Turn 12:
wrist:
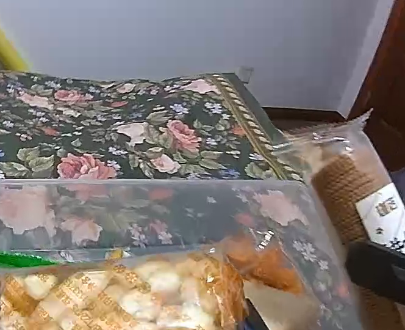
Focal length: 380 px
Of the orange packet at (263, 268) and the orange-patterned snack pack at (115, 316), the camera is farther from the orange packet.
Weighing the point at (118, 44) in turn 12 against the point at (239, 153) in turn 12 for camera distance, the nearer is the point at (239, 153) in turn 12.
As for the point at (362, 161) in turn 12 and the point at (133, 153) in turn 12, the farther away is the point at (133, 153) in turn 12.
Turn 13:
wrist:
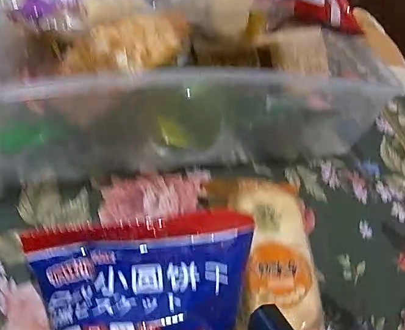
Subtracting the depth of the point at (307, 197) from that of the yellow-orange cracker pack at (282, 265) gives -2.5 in.
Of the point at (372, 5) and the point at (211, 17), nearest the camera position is the point at (211, 17).
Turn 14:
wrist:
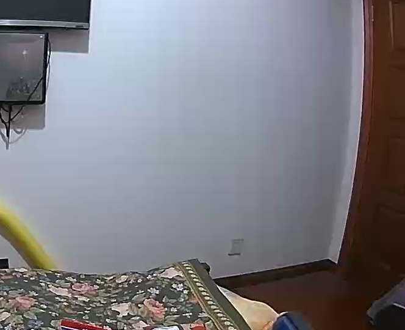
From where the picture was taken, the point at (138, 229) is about 66.5 in away.
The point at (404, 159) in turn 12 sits 74.5 in from the camera.
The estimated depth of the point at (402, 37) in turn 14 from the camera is 76.2 in.
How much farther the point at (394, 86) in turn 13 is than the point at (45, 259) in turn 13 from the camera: 3.7 in.
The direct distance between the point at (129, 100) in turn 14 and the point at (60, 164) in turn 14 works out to 15.6 in.
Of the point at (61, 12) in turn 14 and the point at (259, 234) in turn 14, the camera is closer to the point at (61, 12) in turn 14.
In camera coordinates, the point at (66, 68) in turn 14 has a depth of 55.4 in.
